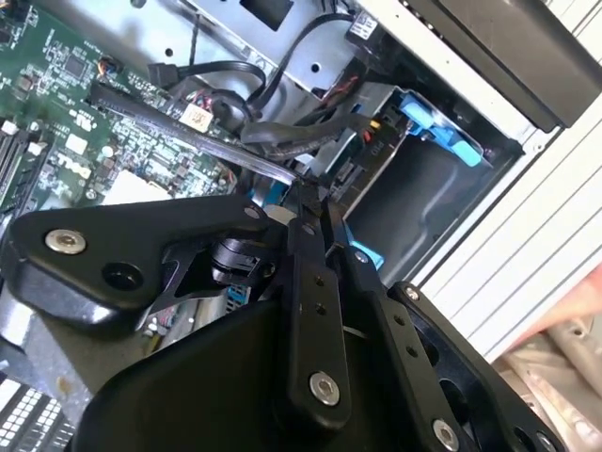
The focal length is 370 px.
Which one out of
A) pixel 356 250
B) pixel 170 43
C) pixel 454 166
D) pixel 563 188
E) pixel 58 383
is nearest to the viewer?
pixel 58 383

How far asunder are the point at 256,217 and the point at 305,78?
134mm

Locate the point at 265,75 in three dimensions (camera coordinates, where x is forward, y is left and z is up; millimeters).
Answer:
(267, 25, 107)

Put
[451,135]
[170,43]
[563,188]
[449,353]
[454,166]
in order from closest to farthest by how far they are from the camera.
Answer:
[449,353], [451,135], [454,166], [170,43], [563,188]

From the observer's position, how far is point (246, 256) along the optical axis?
0.107 m

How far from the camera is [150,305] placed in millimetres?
69

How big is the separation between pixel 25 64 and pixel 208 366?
12.06 inches

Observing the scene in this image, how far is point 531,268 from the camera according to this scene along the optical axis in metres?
0.407

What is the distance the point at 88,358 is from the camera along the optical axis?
0.062m

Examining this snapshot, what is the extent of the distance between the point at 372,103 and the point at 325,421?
0.517 feet

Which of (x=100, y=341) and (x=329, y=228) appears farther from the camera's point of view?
(x=329, y=228)

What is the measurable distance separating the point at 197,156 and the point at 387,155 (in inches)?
6.93

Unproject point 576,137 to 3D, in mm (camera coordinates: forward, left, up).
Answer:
(348, -261, 83)

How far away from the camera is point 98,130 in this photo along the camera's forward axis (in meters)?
0.289

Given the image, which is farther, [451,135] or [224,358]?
[451,135]

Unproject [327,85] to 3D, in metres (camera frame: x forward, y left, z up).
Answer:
(0.218, -0.016, 0.082)

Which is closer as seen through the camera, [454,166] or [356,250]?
[356,250]

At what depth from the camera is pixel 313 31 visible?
0.204m

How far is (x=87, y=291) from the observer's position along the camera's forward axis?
6.3cm

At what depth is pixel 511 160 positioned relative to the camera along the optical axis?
0.178m

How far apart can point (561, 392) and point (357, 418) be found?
0.693 m

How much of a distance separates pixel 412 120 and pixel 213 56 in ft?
0.587

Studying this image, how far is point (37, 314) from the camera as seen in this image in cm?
6.4
